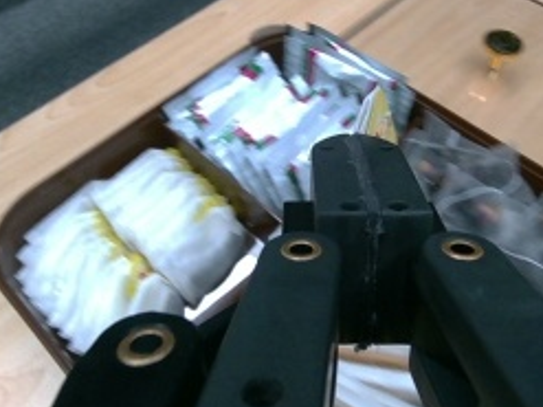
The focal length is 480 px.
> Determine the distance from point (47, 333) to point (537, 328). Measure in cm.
Approximately 23.6 cm.
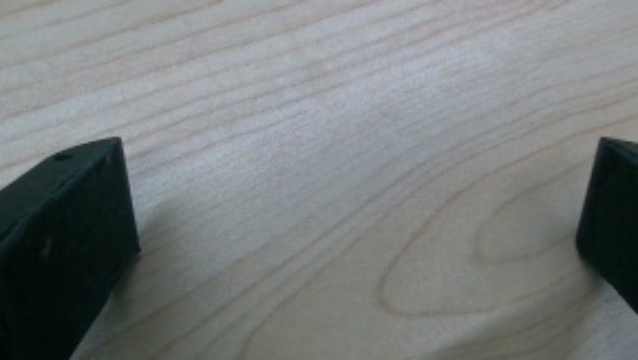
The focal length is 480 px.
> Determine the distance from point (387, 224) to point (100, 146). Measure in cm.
Approximately 5.5 cm.
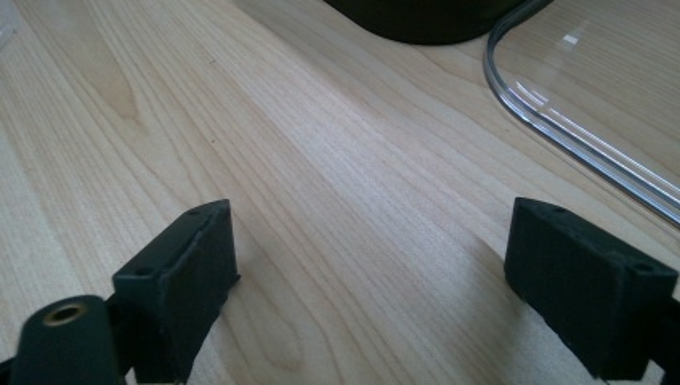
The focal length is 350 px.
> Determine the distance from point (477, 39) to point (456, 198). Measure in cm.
Approximately 8.1 cm.
